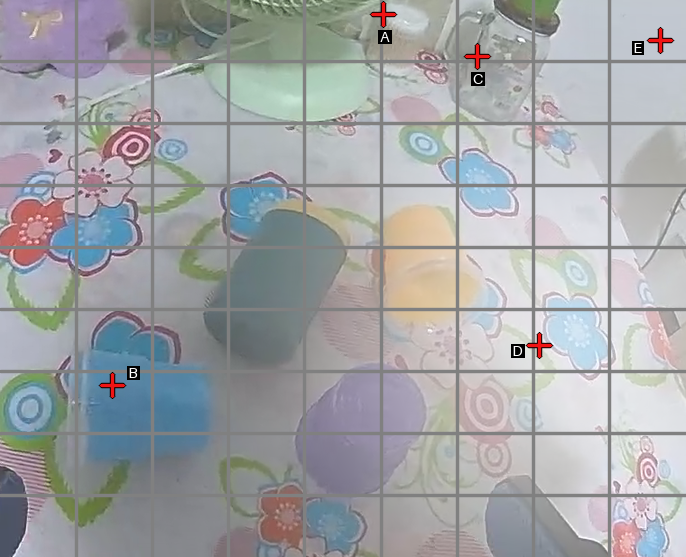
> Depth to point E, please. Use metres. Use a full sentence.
Point E has a depth from the camera of 0.675 meters.
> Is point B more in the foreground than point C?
Yes.
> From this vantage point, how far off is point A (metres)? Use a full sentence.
Point A has a depth from the camera of 0.558 meters.
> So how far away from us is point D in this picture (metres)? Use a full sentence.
Point D lies at roughly 0.441 meters from the camera.
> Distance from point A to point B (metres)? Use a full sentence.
The 3D distance between point B and point A comes to 0.479 meters.
